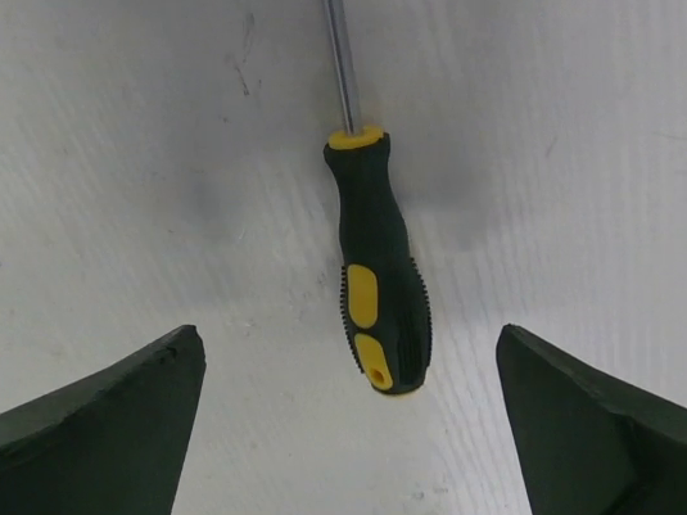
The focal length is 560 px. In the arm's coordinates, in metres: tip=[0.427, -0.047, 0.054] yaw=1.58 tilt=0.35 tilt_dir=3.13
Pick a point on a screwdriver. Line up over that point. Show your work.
Screwdriver: at (384, 293)
Spot straight below the gripper: (351, 306)
Gap right in the picture ≈ 0.010 m
Gap up in the picture ≈ 0.005 m
Picture right, in the arm's axes = (cos(yaw), sin(yaw)) = (cos(1.58), sin(1.58)) = (-0.009, 1.000)
Picture up, in the arm's axes = (-sin(yaw), cos(yaw)) = (-1.000, -0.009)
Move = gap right × picture right + gap up × picture up = 0.010 × (-0.009, 1.000) + 0.005 × (-1.000, -0.009) = (-0.005, 0.010) m
Target = tip + move = (0.427, -0.047) + (-0.005, 0.010) = (0.422, -0.037) m
Length of the move = √((-0.005)² + 0.010²) = 0.011 m
Already lined up (within 0.02 m)? 0.011 < 0.02, so yes
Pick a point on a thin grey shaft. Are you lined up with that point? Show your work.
Thin grey shaft: at (349, 96)
Spot straight below the gripper: (351, 306)
Gap right in the picture ≈ 0.001 m
Gap up in the picture ≈ 0.055 m
Picture right, in the arm's axes = (cos(yaw), sin(yaw)) = (cos(1.58), sin(1.58)) = (-0.009, 1.000)
Picture up, in the arm's axes = (-sin(yaw), cos(yaw)) = (-1.000, -0.009)
Move = gap right × picture right + gap up × picture up = 0.001 × (-0.009, 1.000) + 0.055 × (-1.000, -0.009) = (-0.055, 0.001) m
Target = tip + move = (0.427, -0.047) + (-0.055, 0.001) = (0.372, -0.046) m
Length of the move = √((-0.055)² + 0.001²) = 0.055 m
Lined up (within 0.02 m)? 0.055 ≥ 0.02, so no
